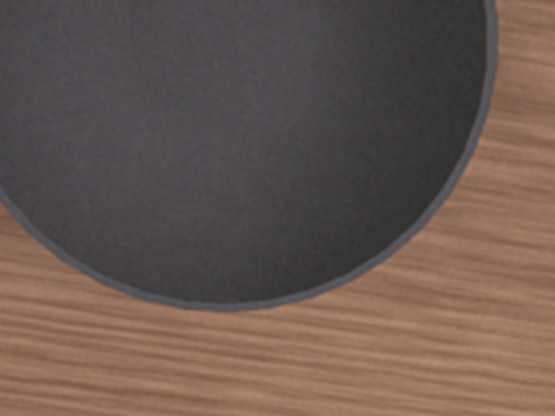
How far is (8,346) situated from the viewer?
14.45 inches

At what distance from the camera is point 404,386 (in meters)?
0.378

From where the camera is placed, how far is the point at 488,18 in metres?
0.279

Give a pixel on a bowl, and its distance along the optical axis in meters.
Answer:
(219, 46), 0.326 meters

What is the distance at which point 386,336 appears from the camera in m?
0.370

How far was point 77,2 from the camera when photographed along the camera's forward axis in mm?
315

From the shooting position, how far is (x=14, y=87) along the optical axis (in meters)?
0.307

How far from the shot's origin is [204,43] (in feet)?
1.067

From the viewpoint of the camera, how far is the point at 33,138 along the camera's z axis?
31.2 cm
